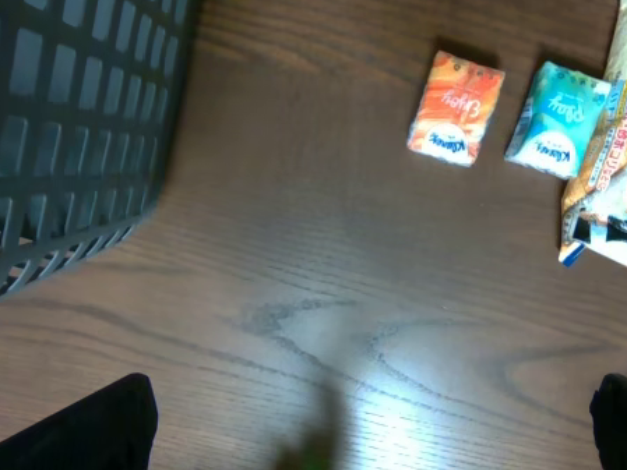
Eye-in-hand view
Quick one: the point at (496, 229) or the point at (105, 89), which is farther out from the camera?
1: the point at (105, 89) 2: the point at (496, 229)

2: the point at (496, 229)

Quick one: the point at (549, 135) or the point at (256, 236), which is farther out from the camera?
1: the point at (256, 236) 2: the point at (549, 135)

1: the point at (256, 236)

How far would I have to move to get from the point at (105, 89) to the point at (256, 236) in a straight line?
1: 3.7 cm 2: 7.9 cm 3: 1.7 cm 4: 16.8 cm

4: 16.8 cm

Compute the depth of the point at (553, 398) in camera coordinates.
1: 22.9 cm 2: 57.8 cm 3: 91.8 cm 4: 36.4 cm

4: 36.4 cm

